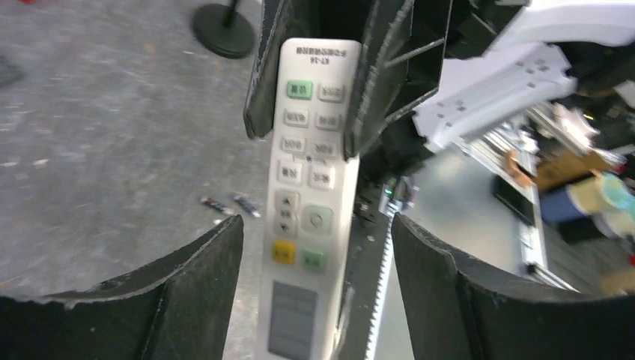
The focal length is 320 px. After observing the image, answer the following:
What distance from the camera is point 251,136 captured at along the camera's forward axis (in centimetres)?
12.7

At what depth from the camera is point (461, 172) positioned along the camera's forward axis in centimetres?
78.0

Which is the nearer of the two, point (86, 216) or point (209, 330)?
point (209, 330)

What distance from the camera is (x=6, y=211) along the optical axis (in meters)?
0.324

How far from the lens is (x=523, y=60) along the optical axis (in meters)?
0.410

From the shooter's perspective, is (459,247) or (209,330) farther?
(459,247)

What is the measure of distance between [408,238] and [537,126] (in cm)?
135.5

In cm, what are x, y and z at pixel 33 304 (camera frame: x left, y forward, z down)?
(3.8, 4.2, 1.6)

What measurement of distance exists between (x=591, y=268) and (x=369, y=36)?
323.6 cm

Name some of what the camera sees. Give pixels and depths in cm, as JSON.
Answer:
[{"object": "white remote control", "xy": [311, 195], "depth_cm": 13.1}]

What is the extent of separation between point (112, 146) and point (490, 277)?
450 mm

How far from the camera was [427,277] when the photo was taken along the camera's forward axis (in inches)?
3.87

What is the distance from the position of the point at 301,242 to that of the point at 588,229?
9.862 feet

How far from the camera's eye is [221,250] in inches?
4.41

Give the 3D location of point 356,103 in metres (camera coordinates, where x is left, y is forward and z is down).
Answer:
(-0.012, 0.111, -0.026)

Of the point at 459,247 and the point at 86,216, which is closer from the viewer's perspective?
the point at 86,216

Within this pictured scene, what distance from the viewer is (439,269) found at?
0.090m

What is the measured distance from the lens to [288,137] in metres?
0.131
